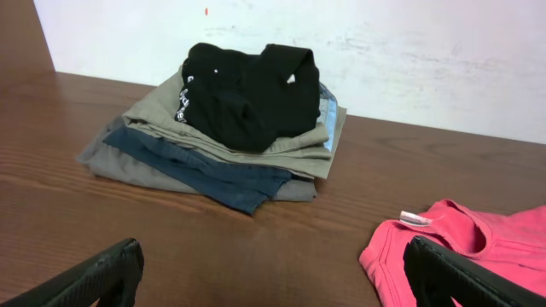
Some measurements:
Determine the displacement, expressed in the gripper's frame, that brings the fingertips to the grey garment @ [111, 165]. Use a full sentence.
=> The hand-frame displacement from the fingertips to the grey garment @ [111, 165] is 7.9 inches left, 3.5 inches down and 8.9 inches forward.
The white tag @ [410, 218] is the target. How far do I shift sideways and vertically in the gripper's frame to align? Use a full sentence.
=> In the gripper's frame, pointing the fingers straight at the white tag @ [410, 218] calls for a shift of 6.3 inches right and 5.5 inches down.
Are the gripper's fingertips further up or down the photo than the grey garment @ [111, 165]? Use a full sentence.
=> In the photo, the gripper's fingertips appear further down.
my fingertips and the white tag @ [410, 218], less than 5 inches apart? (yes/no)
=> No
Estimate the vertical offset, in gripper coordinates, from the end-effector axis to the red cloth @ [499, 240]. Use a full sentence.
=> The up/down offset of the red cloth @ [499, 240] from the tool axis, in the gripper's frame, is 6.5 inches down.
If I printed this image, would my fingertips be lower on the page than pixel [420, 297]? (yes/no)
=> No.
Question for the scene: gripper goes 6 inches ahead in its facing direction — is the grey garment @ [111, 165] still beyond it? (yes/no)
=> Yes
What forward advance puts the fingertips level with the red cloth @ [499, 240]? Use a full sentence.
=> Moving straight along its axis, the tool tip reaches the level of the red cloth after 7.1 inches.
